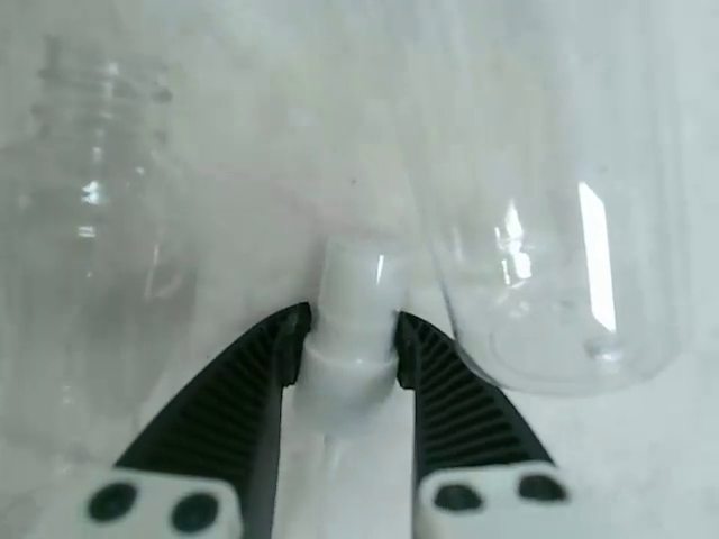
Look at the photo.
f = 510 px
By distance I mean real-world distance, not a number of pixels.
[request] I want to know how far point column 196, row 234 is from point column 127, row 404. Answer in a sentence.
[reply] The segment joining point column 196, row 234 and point column 127, row 404 has a length of 59 millimeters.
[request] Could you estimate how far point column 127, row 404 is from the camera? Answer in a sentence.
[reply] The depth of point column 127, row 404 is 152 millimeters.
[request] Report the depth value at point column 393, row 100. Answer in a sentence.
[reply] The range from the camera to point column 393, row 100 is 124 millimeters.
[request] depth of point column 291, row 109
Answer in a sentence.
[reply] The camera sees point column 291, row 109 at a depth of 124 millimeters.
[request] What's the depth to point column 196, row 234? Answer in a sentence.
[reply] The distance between the lens and point column 196, row 234 is 134 millimeters.
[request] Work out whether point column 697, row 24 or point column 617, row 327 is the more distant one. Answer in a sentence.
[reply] As for point column 697, row 24 and point column 617, row 327, the farther away is point column 617, row 327.
